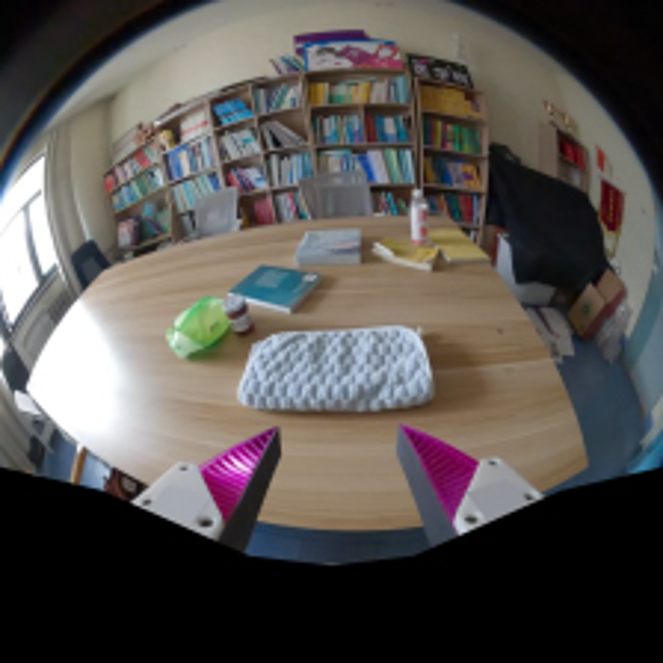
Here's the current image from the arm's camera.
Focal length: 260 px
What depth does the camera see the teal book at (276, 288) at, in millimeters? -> around 716mm
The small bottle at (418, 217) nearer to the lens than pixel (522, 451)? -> no
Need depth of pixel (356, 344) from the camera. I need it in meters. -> around 0.511m
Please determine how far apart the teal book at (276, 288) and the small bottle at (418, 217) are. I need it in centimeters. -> around 51.8cm
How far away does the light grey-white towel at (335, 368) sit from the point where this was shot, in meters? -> around 0.465m
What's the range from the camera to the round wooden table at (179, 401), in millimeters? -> around 481mm
